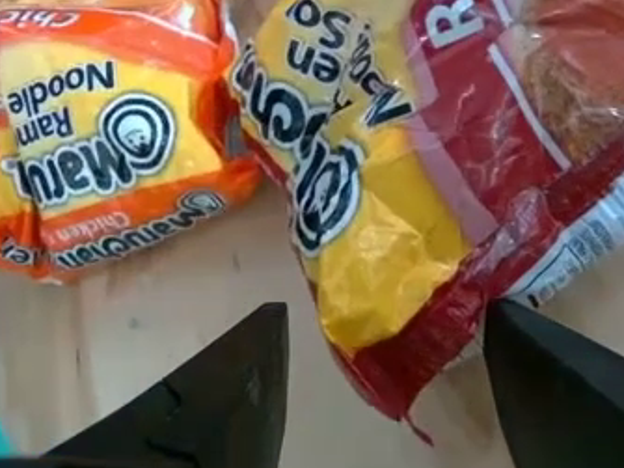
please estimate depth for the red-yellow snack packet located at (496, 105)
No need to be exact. 10 cm.
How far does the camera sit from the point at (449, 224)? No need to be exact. 10 cm.
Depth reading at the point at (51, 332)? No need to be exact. 21 cm.
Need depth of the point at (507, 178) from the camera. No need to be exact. 10 cm.
